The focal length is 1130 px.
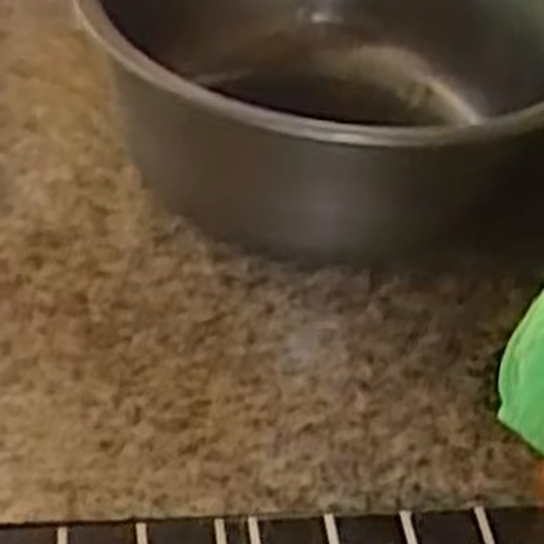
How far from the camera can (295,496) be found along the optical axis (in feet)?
1.959

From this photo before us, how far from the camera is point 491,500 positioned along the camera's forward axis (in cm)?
60.5

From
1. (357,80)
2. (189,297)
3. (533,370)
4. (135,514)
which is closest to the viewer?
(533,370)

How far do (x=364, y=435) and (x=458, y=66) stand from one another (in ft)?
1.267

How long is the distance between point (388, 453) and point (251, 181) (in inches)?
7.05

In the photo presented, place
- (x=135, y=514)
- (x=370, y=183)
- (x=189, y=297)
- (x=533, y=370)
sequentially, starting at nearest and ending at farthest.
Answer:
(x=533, y=370), (x=135, y=514), (x=370, y=183), (x=189, y=297)

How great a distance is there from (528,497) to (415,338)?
0.133 m

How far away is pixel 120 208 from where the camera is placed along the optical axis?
77.7 centimetres

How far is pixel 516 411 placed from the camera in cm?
44.3

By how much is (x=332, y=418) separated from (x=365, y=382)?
0.036 meters

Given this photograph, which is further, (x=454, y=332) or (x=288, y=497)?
(x=454, y=332)

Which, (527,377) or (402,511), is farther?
(402,511)

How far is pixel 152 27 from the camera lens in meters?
0.838

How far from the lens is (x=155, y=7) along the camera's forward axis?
82.8cm

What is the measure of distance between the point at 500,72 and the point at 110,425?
17.87 inches

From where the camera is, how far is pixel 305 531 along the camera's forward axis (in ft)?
1.891

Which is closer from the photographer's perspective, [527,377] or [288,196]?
[527,377]

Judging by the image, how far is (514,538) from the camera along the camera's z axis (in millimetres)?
583

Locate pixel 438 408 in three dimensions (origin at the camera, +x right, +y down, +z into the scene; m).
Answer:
(0.096, 0.079, 0.654)

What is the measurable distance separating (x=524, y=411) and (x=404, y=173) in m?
0.221

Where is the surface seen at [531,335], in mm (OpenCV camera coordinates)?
(93, 23, 412)

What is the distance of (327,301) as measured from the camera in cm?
71.6

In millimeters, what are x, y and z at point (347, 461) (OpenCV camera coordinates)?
(42, 105, 620)
